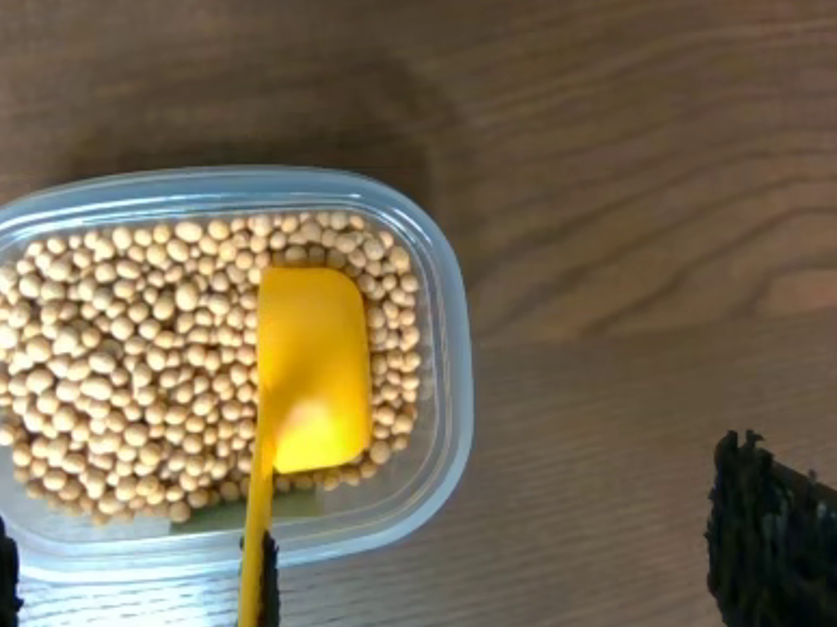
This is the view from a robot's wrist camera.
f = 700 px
What's the left-right separation from the fingertips to the scoop at (x=310, y=334)?
Answer: 0.008 m left
Given the gripper's current pointing direction, how far ahead of the fingertips is the scoop at (x=310, y=334)?
(A) 0.188 m (B) 0.113 m (C) 0.312 m
Answer: B
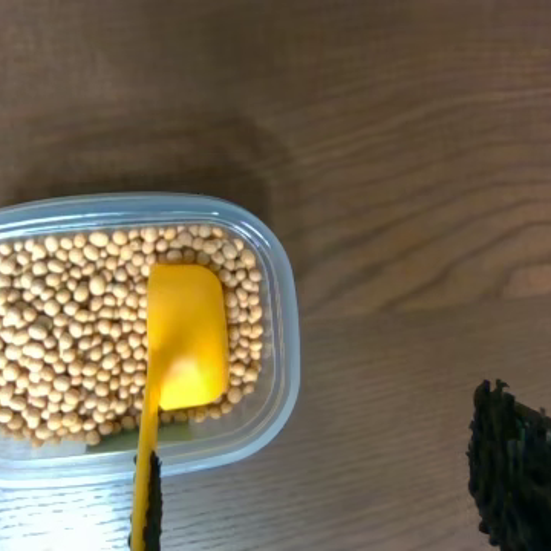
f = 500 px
What's the left-right separation from the fingertips to the scoop at (x=187, y=319)?
Answer: 0.008 m left
Given the gripper's current pointing direction, how far ahead of the fingertips is the scoop at (x=187, y=319)?
(A) 0.052 m (B) 0.024 m (C) 0.111 m
Answer: C
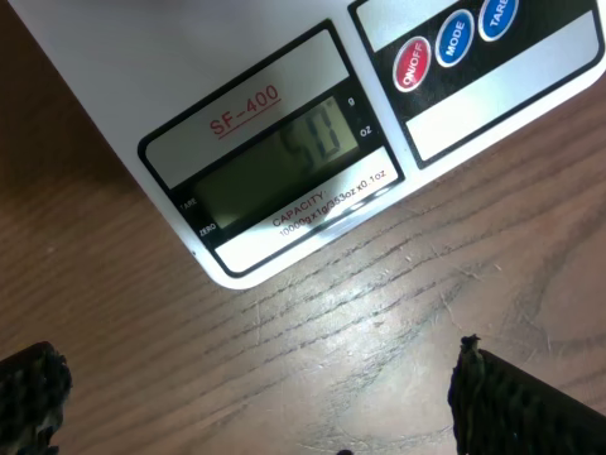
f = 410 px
What's the left-right separation from the fingertips to the white rounded-rectangular digital scale at (x=283, y=109)?
Answer: 0.007 m right
Given the gripper's current pointing direction, how far ahead of the fingertips is the white rounded-rectangular digital scale at (x=283, y=109)?
(A) 0.027 m (B) 0.117 m (C) 0.057 m
Answer: C
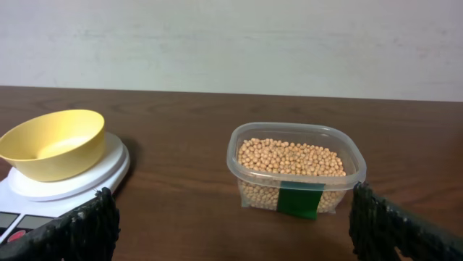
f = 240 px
What's the left-right separation from the fingertips to the pale yellow bowl at (x=52, y=147)?
(A) 0.257 m left (B) 0.257 m right
Answer: A
Given the gripper's current pointing direction, how far ahead of the fingertips is the pale yellow bowl at (x=52, y=147)?
(A) 0.058 m (B) 0.221 m (C) 0.113 m
Answer: B
